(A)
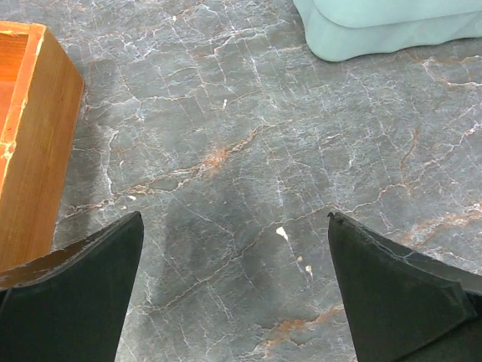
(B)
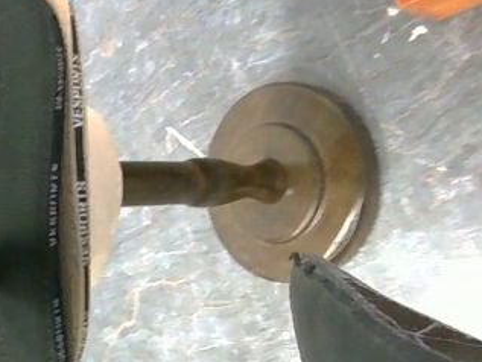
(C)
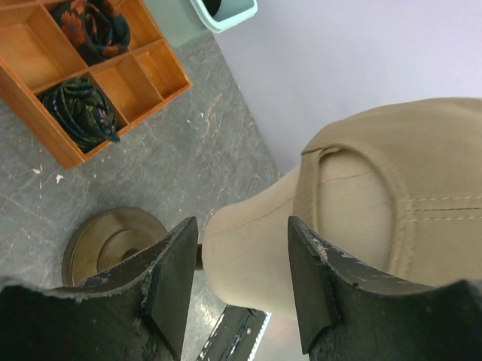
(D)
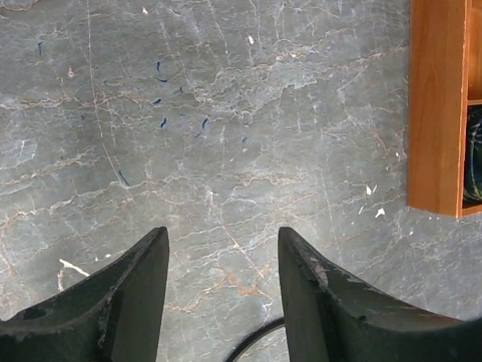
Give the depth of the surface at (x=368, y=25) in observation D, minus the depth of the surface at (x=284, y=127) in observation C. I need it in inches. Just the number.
-18.5
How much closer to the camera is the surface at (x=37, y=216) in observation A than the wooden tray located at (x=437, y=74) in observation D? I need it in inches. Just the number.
6.0
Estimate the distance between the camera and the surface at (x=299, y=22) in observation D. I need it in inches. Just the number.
11.0
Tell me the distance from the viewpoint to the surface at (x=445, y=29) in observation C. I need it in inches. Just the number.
22.2
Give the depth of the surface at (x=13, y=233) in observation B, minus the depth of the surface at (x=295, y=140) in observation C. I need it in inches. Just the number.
-25.3
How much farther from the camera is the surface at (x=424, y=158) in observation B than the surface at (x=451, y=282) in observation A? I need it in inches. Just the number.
13.5
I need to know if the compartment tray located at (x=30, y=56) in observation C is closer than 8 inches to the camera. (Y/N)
N
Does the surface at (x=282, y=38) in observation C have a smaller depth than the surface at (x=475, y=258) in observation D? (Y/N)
N
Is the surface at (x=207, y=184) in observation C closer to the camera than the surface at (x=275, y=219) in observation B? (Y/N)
N
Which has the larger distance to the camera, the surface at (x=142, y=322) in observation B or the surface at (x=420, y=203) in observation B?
surface at (x=142, y=322) in observation B
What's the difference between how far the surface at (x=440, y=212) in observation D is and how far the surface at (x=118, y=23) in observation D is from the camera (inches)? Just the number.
3.8
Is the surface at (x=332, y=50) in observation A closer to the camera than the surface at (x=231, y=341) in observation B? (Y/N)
Y
